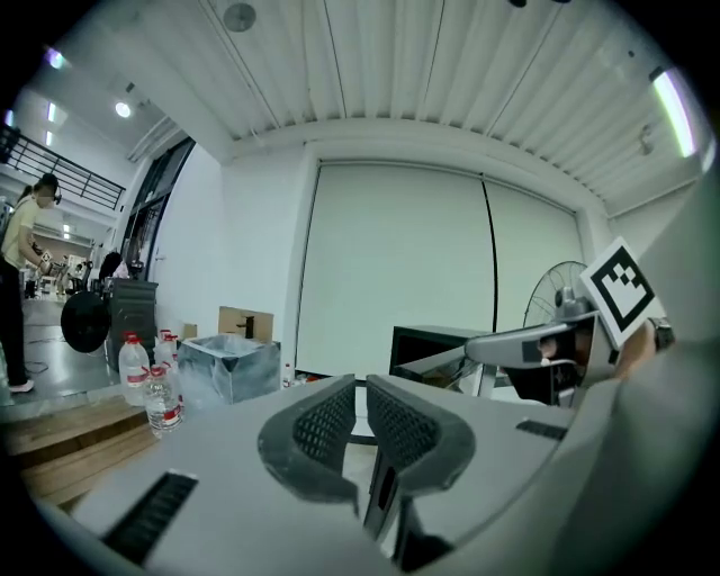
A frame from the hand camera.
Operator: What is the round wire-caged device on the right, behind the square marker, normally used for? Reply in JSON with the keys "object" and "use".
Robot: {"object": "fan", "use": "blowing air to cool people or a room"}
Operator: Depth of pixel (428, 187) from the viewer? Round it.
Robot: roughly 5 feet
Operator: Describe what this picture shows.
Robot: A fisheye view past dark gripper jaws shows a bright white-walled room with plastic bottles, a lined bin, a large pale blind, a fan and a black-and-white square marker, with a person standing on the left.
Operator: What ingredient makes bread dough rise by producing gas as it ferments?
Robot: Yeast
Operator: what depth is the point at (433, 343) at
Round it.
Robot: roughly 2 feet
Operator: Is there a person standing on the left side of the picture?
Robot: Yes, there is.
